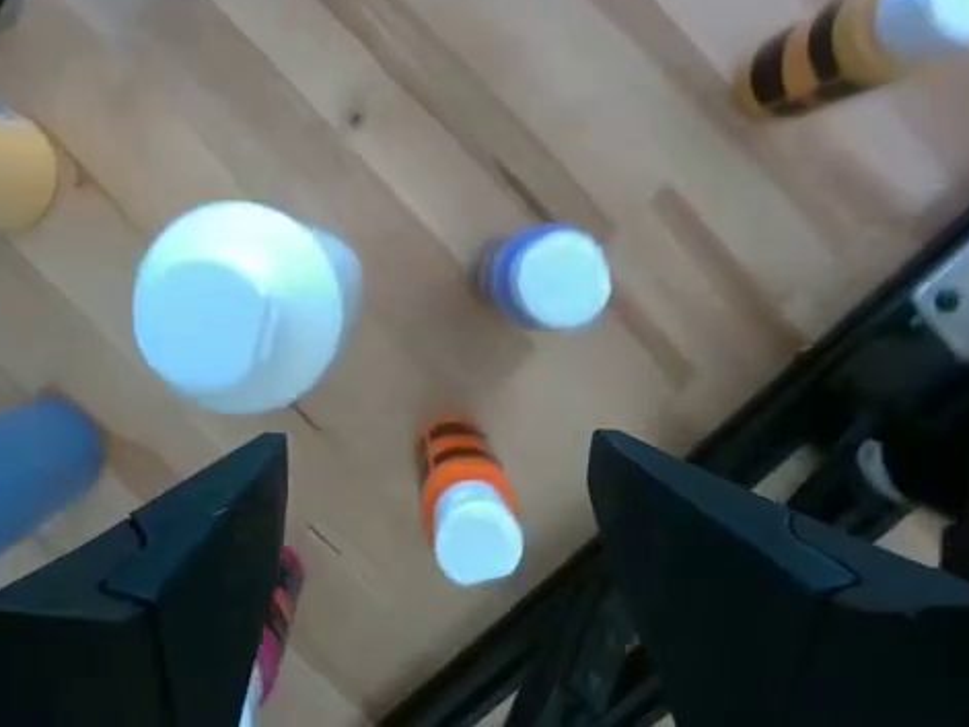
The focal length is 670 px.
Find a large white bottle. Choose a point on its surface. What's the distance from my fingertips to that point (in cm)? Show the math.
Where the fingertips would meet: at (456, 464), depth ≈ 10.9 cm
Large white bottle: at (241, 305), depth ≈ 13.1 cm
Ahead = object depth - fingertip depth = 13.1 - 10.9 = 2.2 cm
Right of the fingertips ≈ -4.0 cm
Down from the fingertips ≈ -2.7 cm
Straight-line distance = sqrt(ahead^2 + right^2 + down^2) = sqrt(2.2^2 + (-4.0)^2 + (-2.7)^2) = 5.3 cm
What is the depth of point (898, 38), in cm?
19.0
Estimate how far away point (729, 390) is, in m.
0.292
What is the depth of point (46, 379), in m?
0.298
